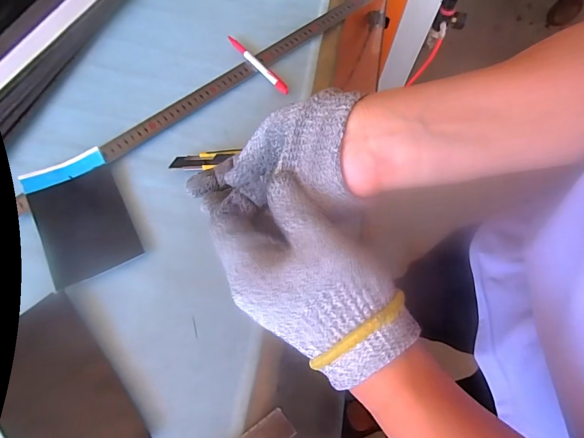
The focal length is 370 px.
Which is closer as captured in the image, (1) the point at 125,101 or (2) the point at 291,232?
(2) the point at 291,232

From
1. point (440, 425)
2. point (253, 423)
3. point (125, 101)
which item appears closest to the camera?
point (440, 425)

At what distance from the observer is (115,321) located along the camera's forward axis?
1.305 feet

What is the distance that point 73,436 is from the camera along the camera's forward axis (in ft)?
1.15

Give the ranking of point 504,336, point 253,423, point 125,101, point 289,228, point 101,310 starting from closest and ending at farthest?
point 289,228, point 504,336, point 253,423, point 101,310, point 125,101

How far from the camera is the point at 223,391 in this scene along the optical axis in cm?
36.9

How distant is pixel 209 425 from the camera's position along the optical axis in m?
0.35

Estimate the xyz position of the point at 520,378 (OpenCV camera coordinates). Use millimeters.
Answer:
(187, 130, 303)

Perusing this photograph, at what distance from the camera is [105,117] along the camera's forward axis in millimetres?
512

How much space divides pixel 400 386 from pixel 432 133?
0.13m

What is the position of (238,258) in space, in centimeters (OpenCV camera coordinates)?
(-2.8, 2.0, 19.4)

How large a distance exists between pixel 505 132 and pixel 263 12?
0.51 metres

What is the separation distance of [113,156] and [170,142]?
0.07 m

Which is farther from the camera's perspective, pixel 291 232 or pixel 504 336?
pixel 504 336

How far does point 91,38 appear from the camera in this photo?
55.7 centimetres

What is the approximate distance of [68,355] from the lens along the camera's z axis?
38.1 cm

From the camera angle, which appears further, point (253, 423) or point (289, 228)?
point (253, 423)

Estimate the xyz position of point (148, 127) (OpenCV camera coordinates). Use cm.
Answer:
(-19.3, -12.3, 49.8)

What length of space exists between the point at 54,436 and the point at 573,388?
42.5 centimetres

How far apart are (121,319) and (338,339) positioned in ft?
1.00

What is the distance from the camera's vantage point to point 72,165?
46.6 centimetres

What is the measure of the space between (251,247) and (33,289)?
344 mm

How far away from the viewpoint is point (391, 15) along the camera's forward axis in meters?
0.92
